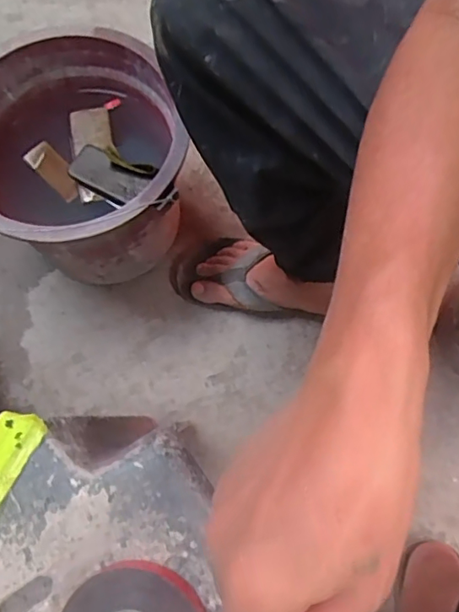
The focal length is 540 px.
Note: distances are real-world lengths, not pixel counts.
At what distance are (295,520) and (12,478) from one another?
0.186m

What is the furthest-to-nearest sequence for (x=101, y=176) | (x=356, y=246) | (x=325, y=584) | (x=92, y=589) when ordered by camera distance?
(x=101, y=176)
(x=92, y=589)
(x=356, y=246)
(x=325, y=584)

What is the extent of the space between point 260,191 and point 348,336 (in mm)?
255

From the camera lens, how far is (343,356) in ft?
0.713

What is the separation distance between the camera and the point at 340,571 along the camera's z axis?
0.190 m

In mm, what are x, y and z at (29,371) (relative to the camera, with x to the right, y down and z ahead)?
(-274, 91, 733)

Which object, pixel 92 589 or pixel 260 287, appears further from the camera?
pixel 260 287

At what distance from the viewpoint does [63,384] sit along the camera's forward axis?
729 millimetres

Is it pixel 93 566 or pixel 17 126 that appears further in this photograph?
pixel 17 126

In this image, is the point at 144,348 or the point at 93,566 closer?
the point at 93,566

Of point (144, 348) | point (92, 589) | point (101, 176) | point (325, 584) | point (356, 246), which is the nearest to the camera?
point (325, 584)

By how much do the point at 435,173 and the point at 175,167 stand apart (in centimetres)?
38.2

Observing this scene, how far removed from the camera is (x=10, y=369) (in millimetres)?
733

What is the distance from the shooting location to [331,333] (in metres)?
0.234

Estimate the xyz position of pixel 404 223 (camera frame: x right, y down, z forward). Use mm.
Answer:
(77, -36, 239)

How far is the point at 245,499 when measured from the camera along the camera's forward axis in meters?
0.211

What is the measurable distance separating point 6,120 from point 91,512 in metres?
0.539

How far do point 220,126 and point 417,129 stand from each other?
214 millimetres

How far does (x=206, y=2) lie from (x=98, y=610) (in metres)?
0.375

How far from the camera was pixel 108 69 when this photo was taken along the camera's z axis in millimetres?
679

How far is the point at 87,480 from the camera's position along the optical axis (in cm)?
30.6

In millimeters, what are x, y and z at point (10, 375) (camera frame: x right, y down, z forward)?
(-300, 96, 731)

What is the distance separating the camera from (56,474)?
30.6cm
